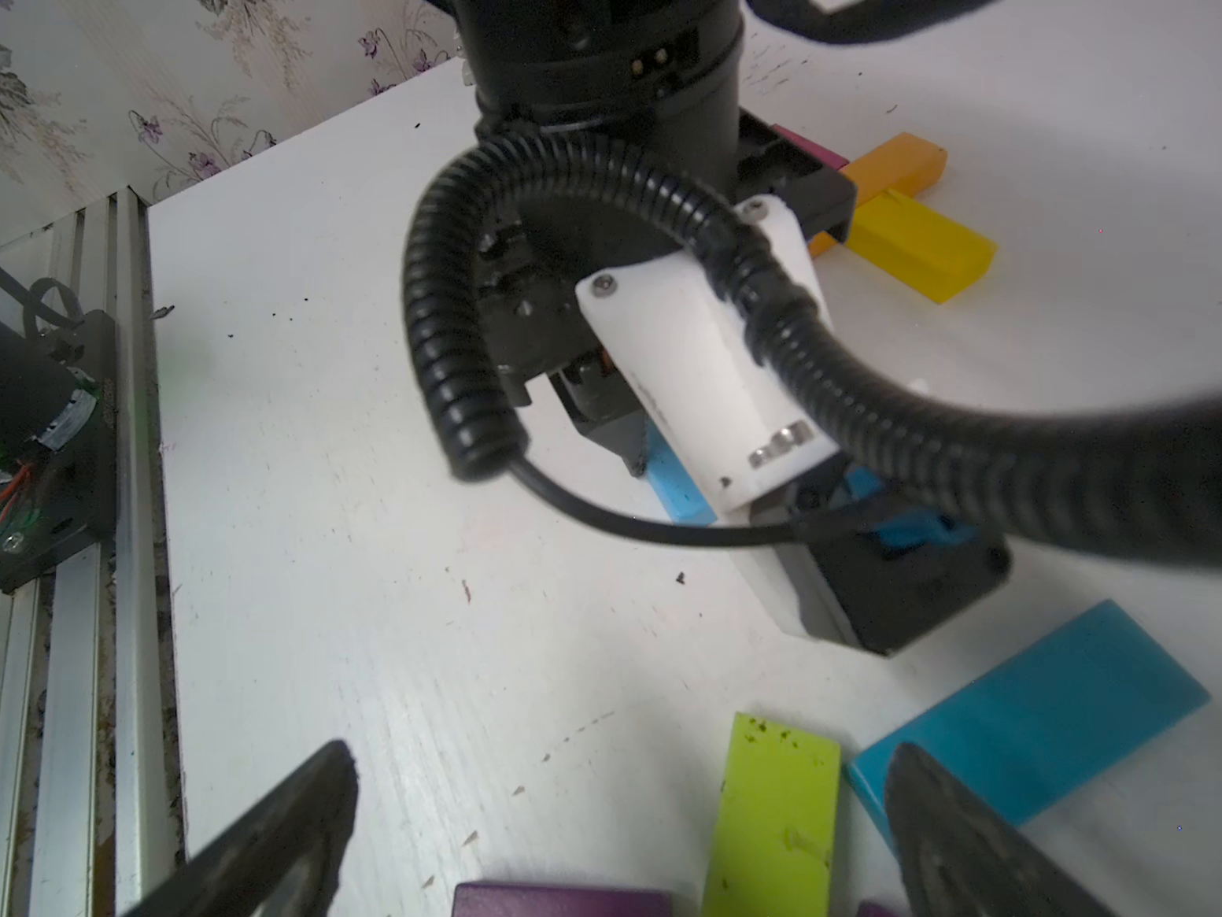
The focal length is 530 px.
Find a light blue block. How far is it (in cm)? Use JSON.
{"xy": [1094, 690], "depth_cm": 14.4}
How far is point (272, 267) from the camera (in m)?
0.367
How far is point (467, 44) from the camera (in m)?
0.103
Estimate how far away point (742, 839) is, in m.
0.140
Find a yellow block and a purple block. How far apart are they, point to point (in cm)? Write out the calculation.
Yellow block: at (915, 244), depth ≈ 24.4 cm
Purple block: at (501, 913), depth ≈ 14.2 cm
Gap across the image ≈ 26.8 cm
Depth gap = 24.4 − 14.2 = 10.2 cm
Straight-line distance = √(gap across the image² + depth gap²) = √(26.8² + 10.2²) = 28.7 cm
